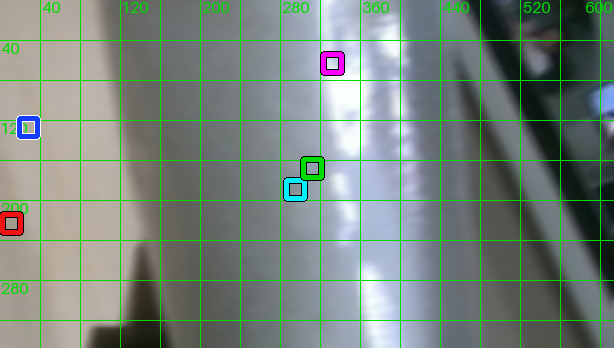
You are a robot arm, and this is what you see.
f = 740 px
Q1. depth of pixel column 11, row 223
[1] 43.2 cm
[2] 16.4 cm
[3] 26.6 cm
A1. 3

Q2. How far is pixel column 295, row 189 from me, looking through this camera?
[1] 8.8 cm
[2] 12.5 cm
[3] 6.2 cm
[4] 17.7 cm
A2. 3

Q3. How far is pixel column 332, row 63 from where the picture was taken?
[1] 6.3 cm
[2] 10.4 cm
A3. 1

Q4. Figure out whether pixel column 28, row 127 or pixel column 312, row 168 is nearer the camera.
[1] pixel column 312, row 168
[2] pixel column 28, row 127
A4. 1

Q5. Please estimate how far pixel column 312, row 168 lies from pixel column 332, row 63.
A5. 0.9 cm.

